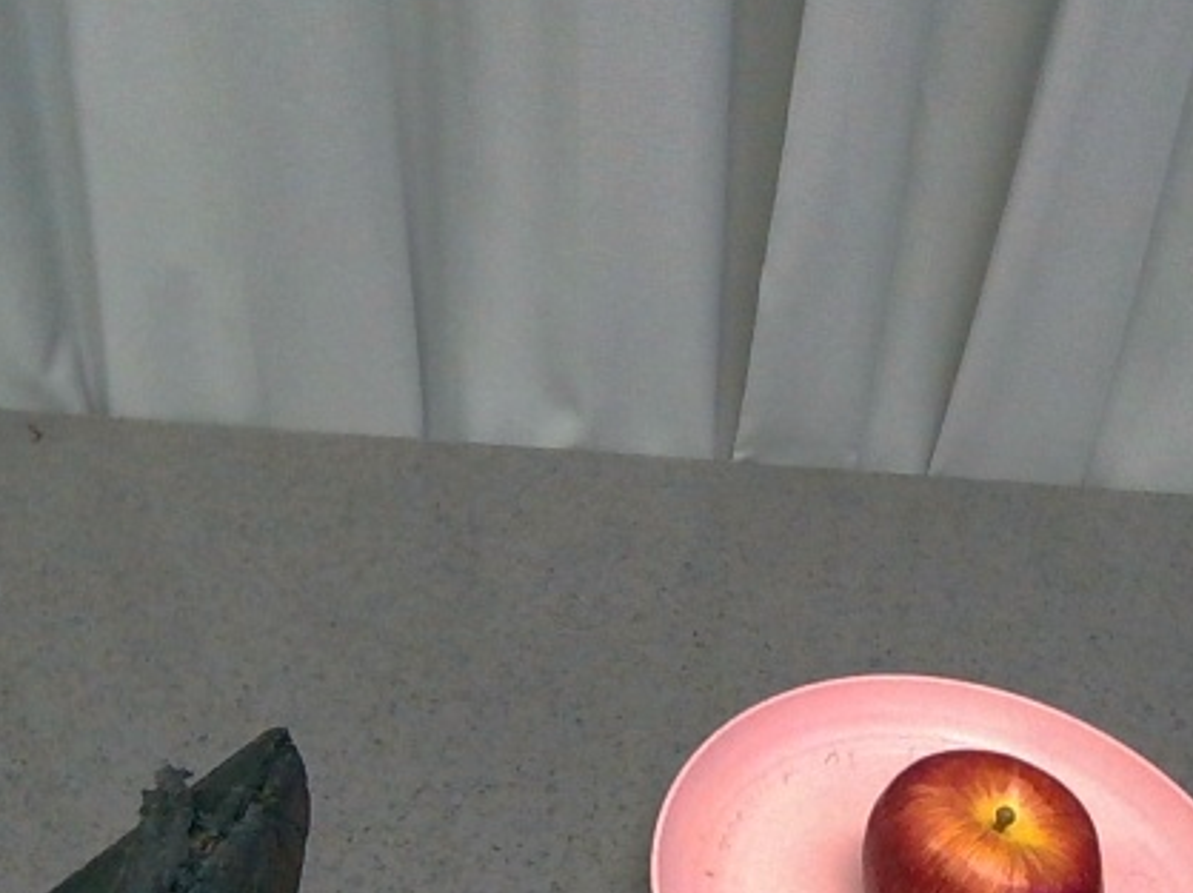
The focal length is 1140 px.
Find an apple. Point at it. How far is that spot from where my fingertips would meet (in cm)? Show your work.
Where the fingertips would meet: pixel (781, 771), depth ≈ 10.2 cm
Apple: pixel (983, 848), depth ≈ 36.9 cm
Forward = object depth - fingertip depth = 36.9 - 10.2 = 26.7 cm
Right of the fingertips ≈ 9.3 cm
Down from the fingertips ≈ 7.4 cm
Distance = sqrt(forward^2 + right^2 + down^2) = sqrt(26.7^2 + 9.3^2 + 7.4^2) = 29.2 cm
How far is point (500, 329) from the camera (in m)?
0.700
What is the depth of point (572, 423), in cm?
73.3
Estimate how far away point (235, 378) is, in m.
0.720
